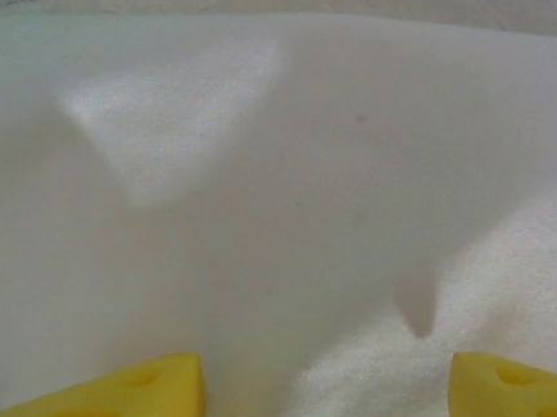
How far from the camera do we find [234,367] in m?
0.111

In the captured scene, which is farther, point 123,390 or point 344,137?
point 344,137

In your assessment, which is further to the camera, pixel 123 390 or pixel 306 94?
pixel 306 94

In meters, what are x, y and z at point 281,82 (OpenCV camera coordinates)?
(0.001, -0.026, 0.102)

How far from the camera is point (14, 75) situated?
103 millimetres

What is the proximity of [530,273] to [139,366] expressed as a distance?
3.22 inches

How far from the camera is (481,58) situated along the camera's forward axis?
3.93 inches

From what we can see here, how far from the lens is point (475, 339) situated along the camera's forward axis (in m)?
0.109

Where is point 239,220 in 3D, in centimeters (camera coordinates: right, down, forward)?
(-0.8, 0.2, 10.7)

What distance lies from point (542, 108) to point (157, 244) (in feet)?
0.282

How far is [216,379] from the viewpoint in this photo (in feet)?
0.364

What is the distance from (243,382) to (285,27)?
0.075 m

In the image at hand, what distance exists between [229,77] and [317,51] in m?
0.019

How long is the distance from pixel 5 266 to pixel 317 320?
0.066 m

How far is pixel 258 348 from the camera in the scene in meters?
0.111

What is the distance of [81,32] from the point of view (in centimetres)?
10.1

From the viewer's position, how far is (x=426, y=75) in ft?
0.331

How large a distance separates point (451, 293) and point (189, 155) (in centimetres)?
6.3

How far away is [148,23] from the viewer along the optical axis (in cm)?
10.1

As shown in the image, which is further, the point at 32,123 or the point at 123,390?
the point at 32,123

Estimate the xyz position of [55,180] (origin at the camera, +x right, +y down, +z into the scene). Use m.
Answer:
(-0.045, -0.006, 0.106)
